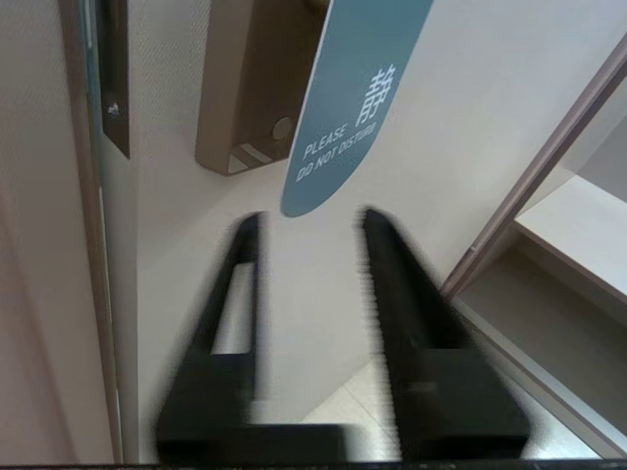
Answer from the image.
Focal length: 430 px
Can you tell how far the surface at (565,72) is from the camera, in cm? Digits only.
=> 68.7
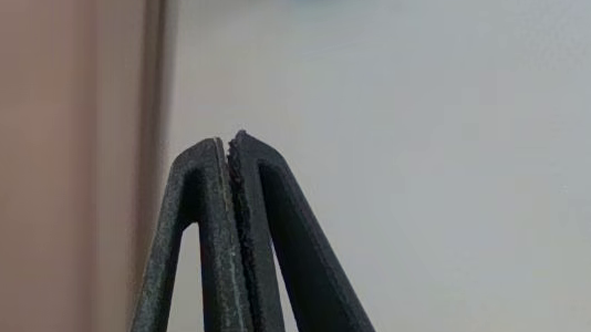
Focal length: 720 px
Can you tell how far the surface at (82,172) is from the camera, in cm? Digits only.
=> 56.8
